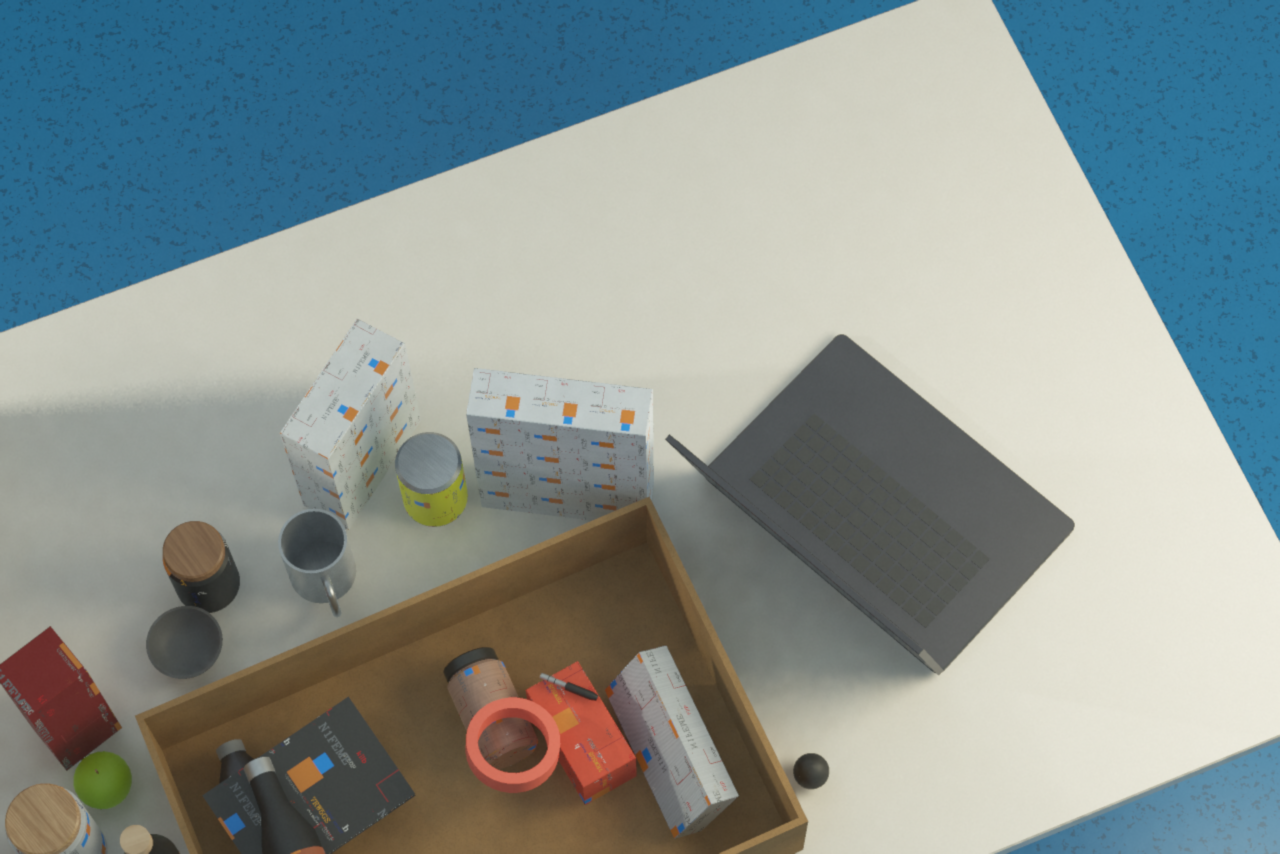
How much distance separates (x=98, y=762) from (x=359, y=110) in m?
1.36

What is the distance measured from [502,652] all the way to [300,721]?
0.23 metres

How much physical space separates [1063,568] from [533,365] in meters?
0.65

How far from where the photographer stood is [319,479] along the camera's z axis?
10.067 feet

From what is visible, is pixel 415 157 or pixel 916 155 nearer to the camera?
pixel 916 155

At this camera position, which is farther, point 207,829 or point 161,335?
point 161,335

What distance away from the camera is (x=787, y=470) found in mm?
3193

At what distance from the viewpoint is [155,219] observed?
4018 millimetres

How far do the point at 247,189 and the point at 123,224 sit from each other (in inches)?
7.22

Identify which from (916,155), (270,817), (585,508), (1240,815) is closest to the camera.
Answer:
(270,817)

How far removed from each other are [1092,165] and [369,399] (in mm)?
1433

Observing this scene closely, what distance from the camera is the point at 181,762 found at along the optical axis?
10.090 ft

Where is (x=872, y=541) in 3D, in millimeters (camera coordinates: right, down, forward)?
(262, 129, 3159)

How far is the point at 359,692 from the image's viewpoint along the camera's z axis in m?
3.10

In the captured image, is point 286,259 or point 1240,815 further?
point 1240,815

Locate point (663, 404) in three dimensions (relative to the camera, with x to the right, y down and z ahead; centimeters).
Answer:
(2.7, -2.6, 324.0)

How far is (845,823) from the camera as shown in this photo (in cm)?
304.5

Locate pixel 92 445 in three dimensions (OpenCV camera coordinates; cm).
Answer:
(-63.0, 2.1, 322.6)

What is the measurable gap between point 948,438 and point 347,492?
0.69 m

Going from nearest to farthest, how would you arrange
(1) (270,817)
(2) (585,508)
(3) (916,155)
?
1. (1) (270,817)
2. (2) (585,508)
3. (3) (916,155)

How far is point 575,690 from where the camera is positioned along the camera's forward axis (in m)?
3.02

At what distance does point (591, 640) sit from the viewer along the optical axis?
3.13 metres

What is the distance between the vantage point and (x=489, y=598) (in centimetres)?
310.9
